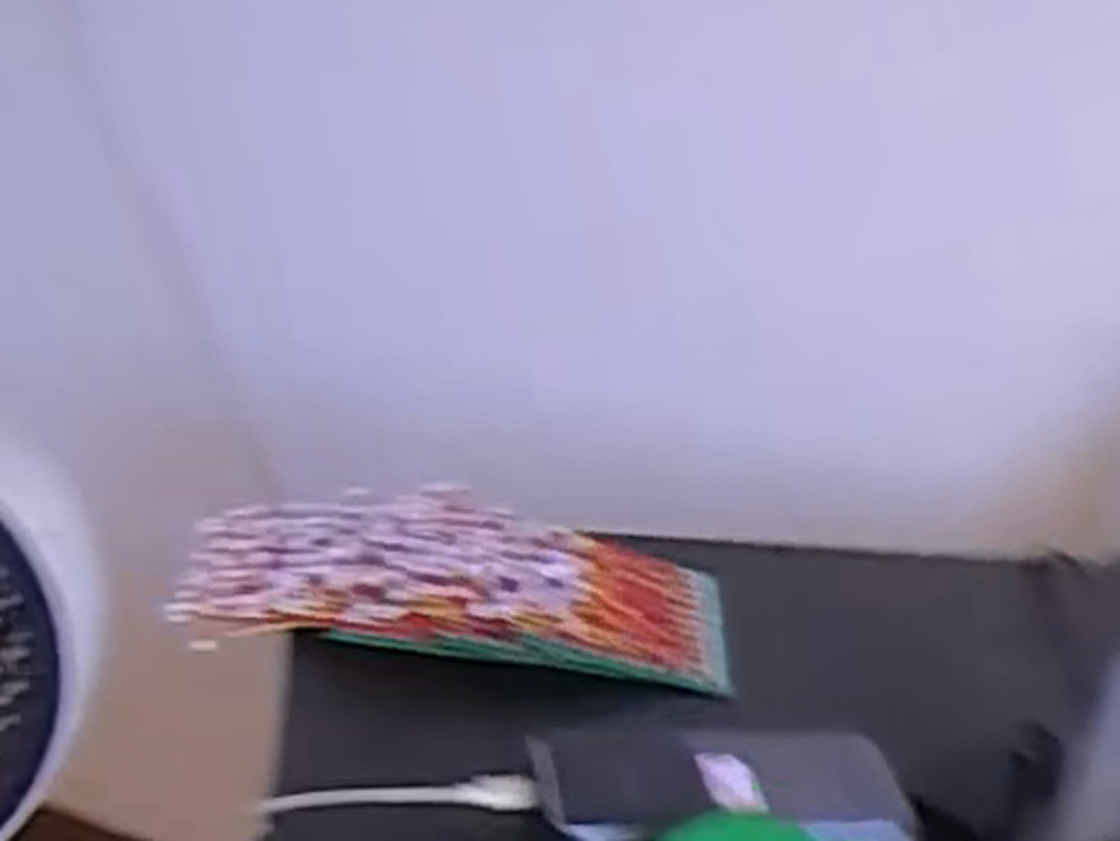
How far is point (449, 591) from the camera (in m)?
0.66
